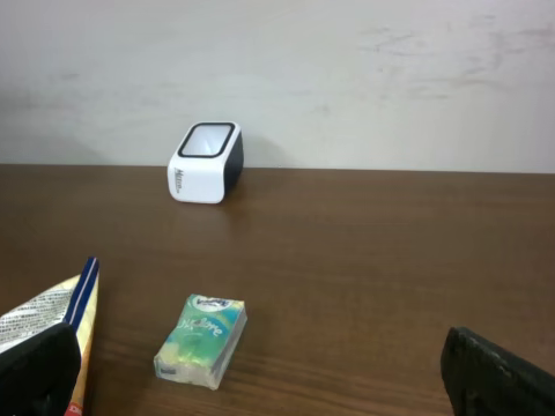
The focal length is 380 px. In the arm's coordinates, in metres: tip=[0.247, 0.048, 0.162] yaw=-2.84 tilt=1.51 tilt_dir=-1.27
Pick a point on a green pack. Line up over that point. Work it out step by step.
Green pack: at (191, 358)
Where the gripper would land: below the picture
Gap right in the picture ≈ -0.064 m
Gap up in the picture ≈ 0.124 m
Picture right, in the arm's axes = (cos(yaw), sin(yaw)) = (cos(-2.84), sin(-2.84)) = (-0.955, -0.297)
Picture up, in the arm's axes = (-sin(yaw), cos(yaw)) = (0.297, -0.955)
Move = gap right · picture right + gap up · picture up = -0.064 · (-0.955, -0.297) + 0.124 · (0.297, -0.955) = (0.098, -0.099) m
New position = tip + move = (0.247, 0.048) + (0.098, -0.099) = (0.345, -0.051) m
Length of the move = √(0.098² + (-0.099)²) = 0.139 m
Lined up to begin with (within 0.02 m)? 0.139 ≥ 0.02, so no
